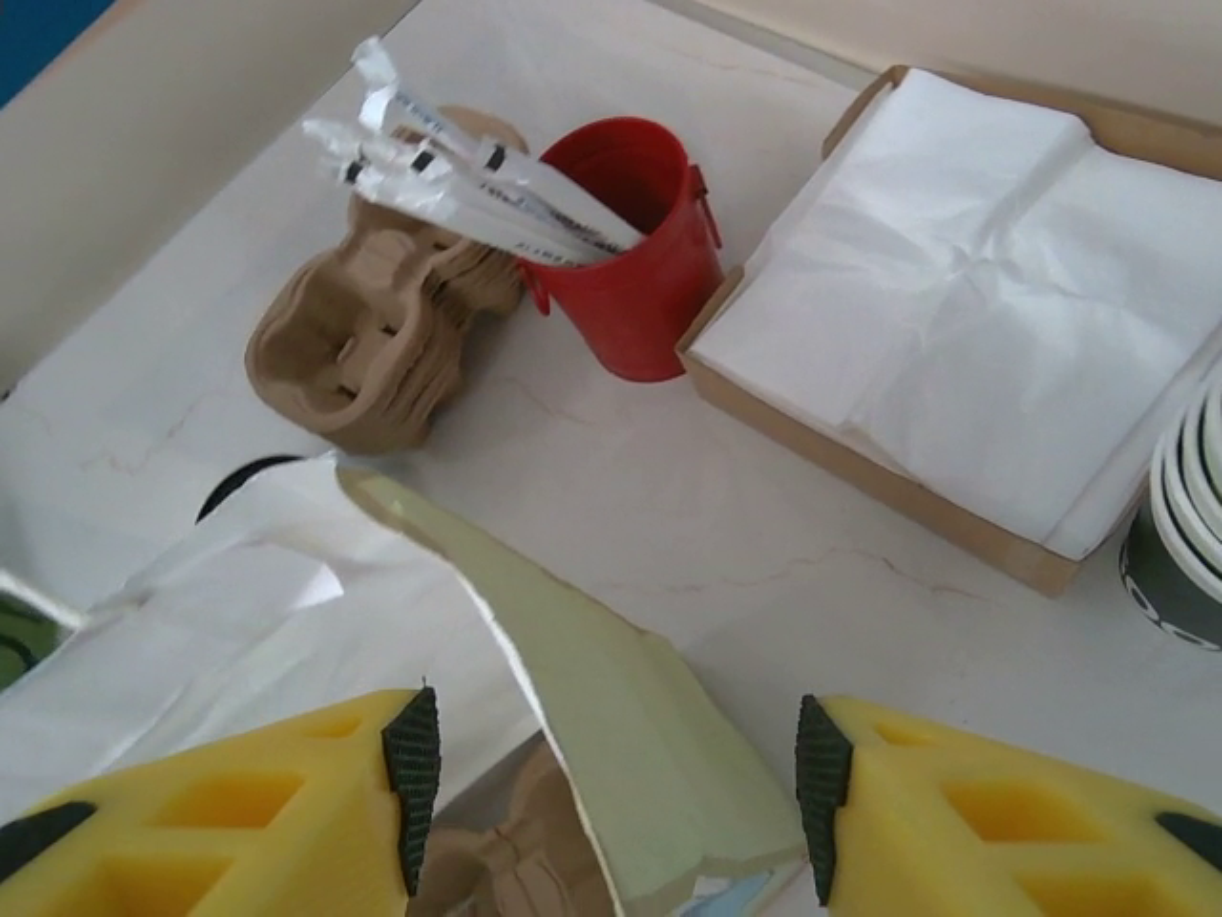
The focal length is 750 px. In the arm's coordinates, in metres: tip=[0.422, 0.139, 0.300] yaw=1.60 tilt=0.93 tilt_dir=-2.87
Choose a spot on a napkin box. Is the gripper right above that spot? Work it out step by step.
Napkin box: at (1180, 144)
Spot straight below the gripper: (804, 778)
Gap right in the image ≈ 0.206 m
Gap up in the image ≈ 0.274 m
Image right, in the arm's axes = (cos(yaw), sin(yaw)) = (cos(1.60), sin(1.60)) = (-0.029, 1.000)
Image up, in the arm's axes = (-sin(yaw), cos(yaw)) = (-1.000, -0.029)
Move = gap right × image right + gap up × image up = 0.206 × (-0.029, 1.000) + 0.274 × (-1.000, -0.029) = (-0.280, 0.198) m
Goal = tip + move = (0.422, 0.139) + (-0.280, 0.198) = (0.142, 0.337) m
Distance to move = √((-0.280)² + 0.198²) = 0.343 m
Lined up (within 0.02 m)? 0.343 ≥ 0.02, so no
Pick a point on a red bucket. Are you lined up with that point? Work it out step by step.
Red bucket: at (631, 304)
Spot straight below the gripper: (804, 778)
Gap right in the image ≈ -0.058 m
Gap up in the image ≈ 0.219 m
Image right, in the arm's axes = (cos(yaw), sin(yaw)) = (cos(1.60), sin(1.60)) = (-0.029, 1.000)
Image up, in the arm's axes = (-sin(yaw), cos(yaw)) = (-1.000, -0.029)
Move = gap right × image right + gap up × image up = -0.058 × (-0.029, 1.000) + 0.219 × (-1.000, -0.029) = (-0.217, -0.064) m
Goal = tip + move = (0.422, 0.139) + (-0.217, -0.064) = (0.205, 0.075) m
Distance to move = √((-0.217)² + (-0.064)²) = 0.226 m
Lined up (within 0.02 m)? 0.226 ≥ 0.02, so no
